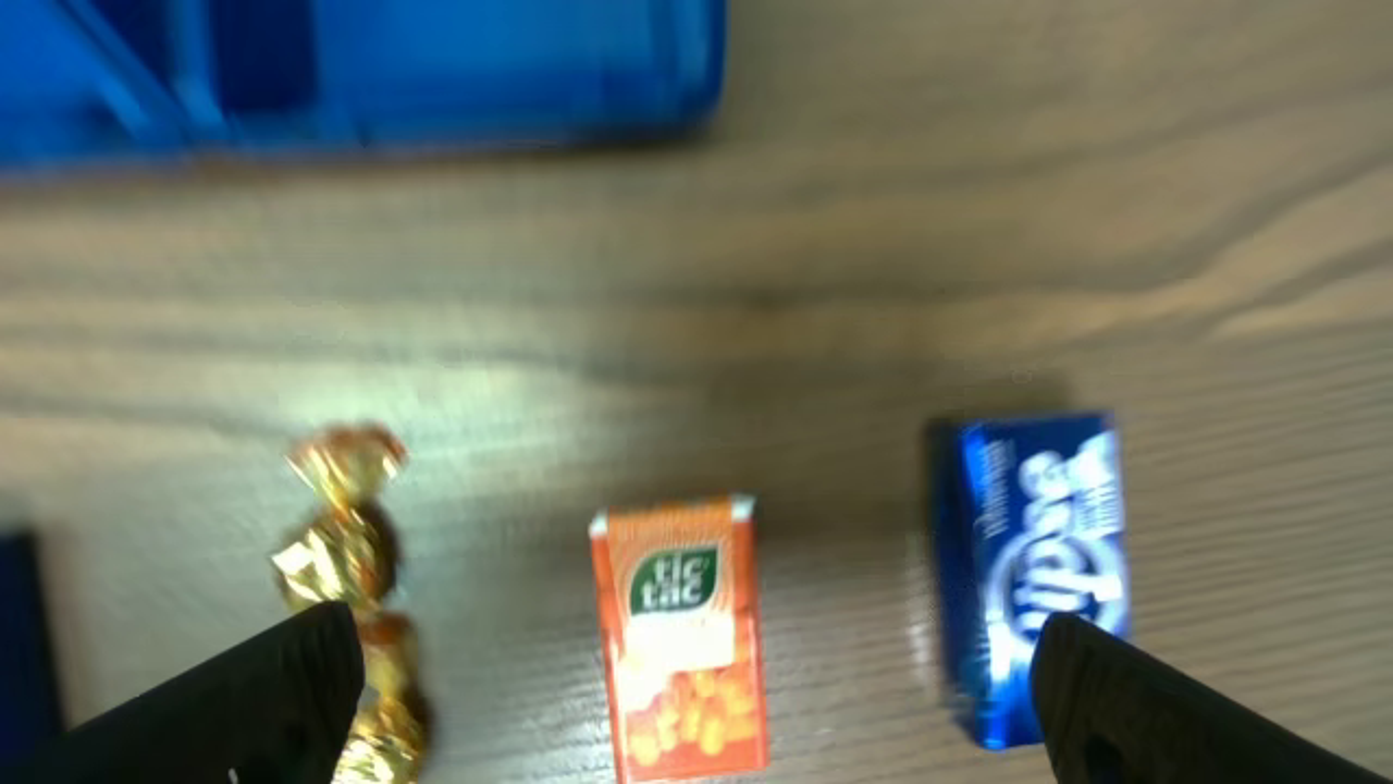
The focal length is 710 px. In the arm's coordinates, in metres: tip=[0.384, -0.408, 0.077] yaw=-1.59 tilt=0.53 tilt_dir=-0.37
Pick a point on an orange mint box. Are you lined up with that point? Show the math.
Orange mint box: at (669, 552)
Where the gripper would land: (644, 558)
Offset right in the picture ≈ 0.006 m
Offset up in the picture ≈ 0.002 m
Picture right, in the arm's axes = (cos(yaw), sin(yaw)) = (cos(-1.59), sin(-1.59)) = (-0.019, -1.000)
Picture up, in the arm's axes = (-sin(yaw), cos(yaw)) = (1.000, -0.019)
Move = offset right × picture right + offset up × picture up = 0.006 × (-0.019, -1.000) + 0.002 × (1.000, -0.019) = (0.002, -0.006) m
Target = tip + move = (0.384, -0.408) + (0.002, -0.006) = (0.386, -0.414) m
Distance to move = √(0.002² + (-0.006)²) = 0.006 m
Lined up (within 0.02 m)? 0.006 < 0.02, so yes
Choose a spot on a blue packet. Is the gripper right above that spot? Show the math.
Blue packet: at (1028, 532)
Where the gripper would land: (644, 558)
Offset right in the picture ≈ 0.086 m
Offset up in the picture ≈ 0.008 m
Picture right, in the arm's axes = (cos(yaw), sin(yaw)) = (cos(-1.59), sin(-1.59)) = (-0.019, -1.000)
Picture up, in the arm's axes = (-sin(yaw), cos(yaw)) = (1.000, -0.019)
Move = offset right × picture right + offset up × picture up = 0.086 × (-0.019, -1.000) + 0.008 × (1.000, -0.019) = (0.006, -0.086) m
Target = tip + move = (0.384, -0.408) + (0.006, -0.086) = (0.390, -0.494) m
Distance to move = √(0.006² + (-0.086)²) = 0.086 m
Lined up (within 0.02 m)? 0.086 ≥ 0.02, so no
